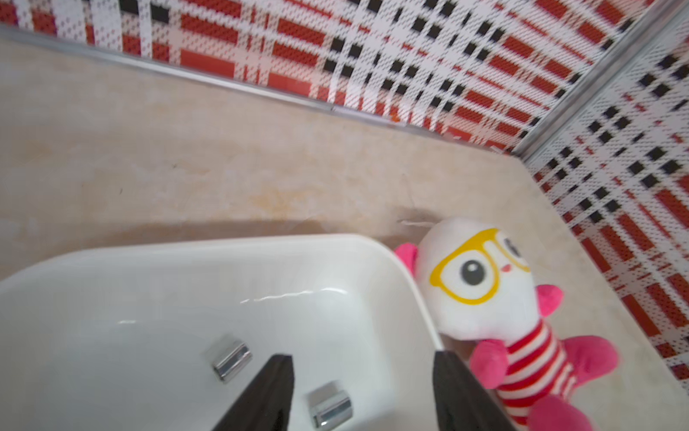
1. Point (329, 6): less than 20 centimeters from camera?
no
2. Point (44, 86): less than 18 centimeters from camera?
no
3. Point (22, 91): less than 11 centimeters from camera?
no
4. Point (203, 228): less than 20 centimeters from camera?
no
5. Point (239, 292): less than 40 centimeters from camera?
yes
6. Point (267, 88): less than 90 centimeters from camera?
yes
